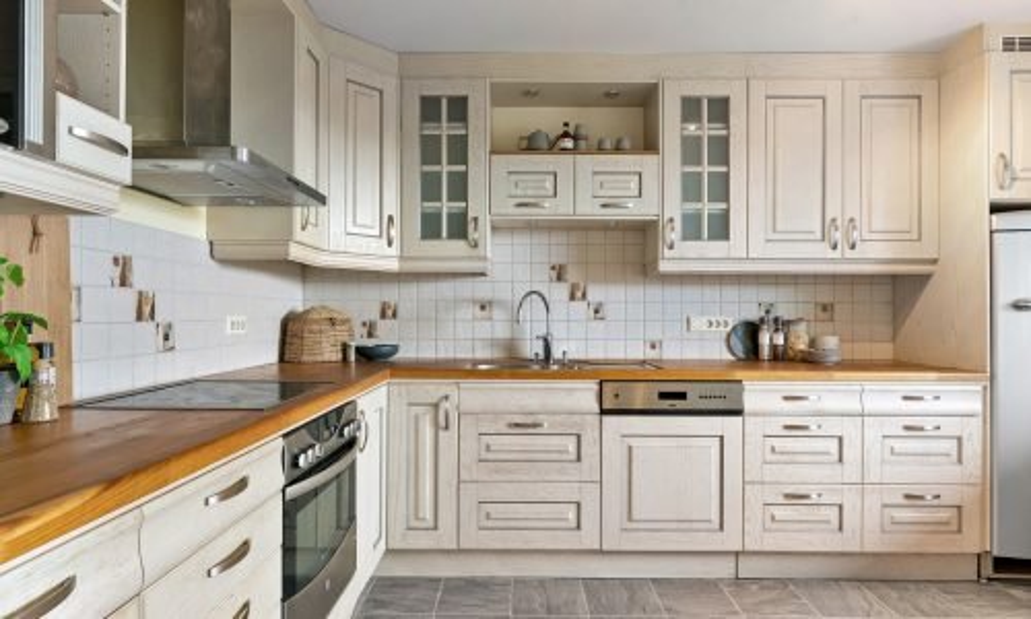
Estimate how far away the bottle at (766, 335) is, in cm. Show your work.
Edges: (766, 311), (766, 361)
Actual span ~ 24.0 cm
Span in the image = 361 - 311 = 50 px
Focal length ~ 680 px
Depth = focal length * actual span / span in the image = 680 * 24.0 / 50 = 326.4 cm
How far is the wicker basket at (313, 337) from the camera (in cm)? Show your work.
Edges: (281, 334), (355, 334)
Actual span ~ 33.4 cm
Span in the image = 355 - 281 = 74 px
Depth = focal length * actual span / span in the image = 680 * 33.4 / 74 = 306.9 cm
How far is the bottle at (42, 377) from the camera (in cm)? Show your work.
Edges: (43, 341), (39, 422)
Actual span ~ 17.5 cm
Span in the image = sqrt((43 - 39)**2 + (422 - 341)**2) = 81 px
Depth = focal length * actual span / span in the image = 680 * 17.5 / 81 = 146.9 cm
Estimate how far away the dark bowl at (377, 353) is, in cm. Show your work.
Edges: (354, 351), (398, 351)
Actual span ~ 20.4 cm
Span in the image = 398 - 354 = 44 px
Depth = focal length * actual span / span in the image = 680 * 20.4 / 44 = 315.3 cm
